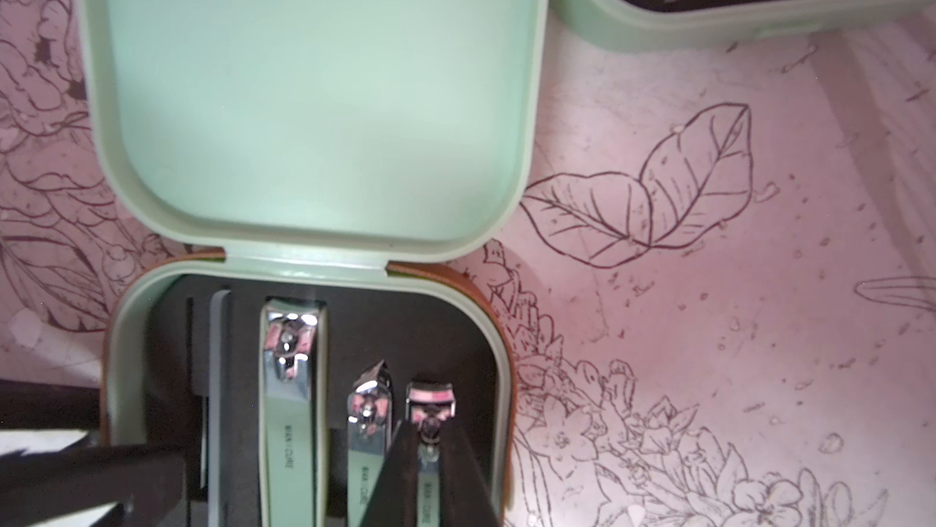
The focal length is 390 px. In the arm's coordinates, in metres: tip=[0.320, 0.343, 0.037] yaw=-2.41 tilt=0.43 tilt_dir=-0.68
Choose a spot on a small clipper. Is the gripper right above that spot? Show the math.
Small clipper: pixel (428, 405)
Where the gripper would land: (431, 431)
Offset right in the image ≈ -0.001 m
Offset up in the image ≈ 0.005 m
Image right, in the arm's axes = (cos(yaw), sin(yaw)) = (cos(-2.41), sin(-2.41)) = (-0.744, -0.668)
Image up, in the arm's axes = (-sin(yaw), cos(yaw)) = (0.668, -0.744)
Move = offset right × image right + offset up × image up = -0.001 × (-0.744, -0.668) + 0.005 × (0.668, -0.744) = (0.004, -0.003) m
Goal = tip + move = (0.320, 0.343) + (0.004, -0.003) = (0.324, 0.340) m
Length of the move = √(0.004² + (-0.003)²) = 0.005 m
Lined up (within 0.02 m)? 0.005 < 0.02, so yes
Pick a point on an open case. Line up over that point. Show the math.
Open case: pixel (318, 59)
Where the gripper would land: (431, 431)
Offset right in the image ≈ -0.027 m
Offset up in the image ≈ 0.086 m
Image right, in the arm's axes = (cos(yaw), sin(yaw)) = (cos(-2.41), sin(-2.41)) = (-0.744, -0.668)
Image up, in the arm's axes = (-sin(yaw), cos(yaw)) = (0.668, -0.744)
Move = offset right × image right + offset up × image up = -0.027 × (-0.744, -0.668) + 0.086 × (0.668, -0.744) = (0.078, -0.046) m
Goal = tip + move = (0.320, 0.343) + (0.078, -0.046) = (0.398, 0.297) m
Length of the move = √(0.078² + (-0.046)²) = 0.091 m
Lined up before the move (within 0.02 m)? 0.091 ≥ 0.02, so no
